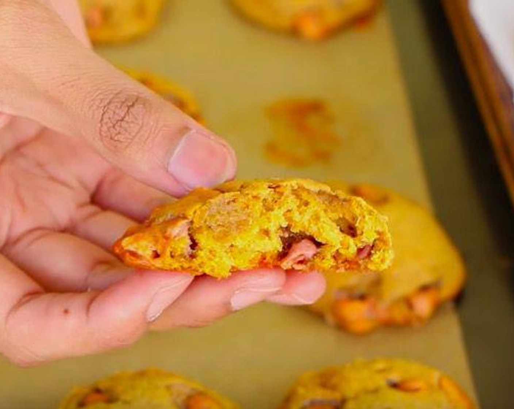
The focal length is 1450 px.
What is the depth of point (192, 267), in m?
0.329
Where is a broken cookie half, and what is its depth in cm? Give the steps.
Location: (261, 230)
Opposite edges: (115, 243), (387, 226)
Span in pixels = √((387 - 115)² + (243 - 226)²) = 273 px
True span ≈ 6.2 cm
Distance from the camera = focal length × true span / span in pixels = 1450 × 6.2 / 273 = 32.9 cm
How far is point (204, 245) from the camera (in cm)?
32.7
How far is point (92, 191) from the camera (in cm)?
42.0
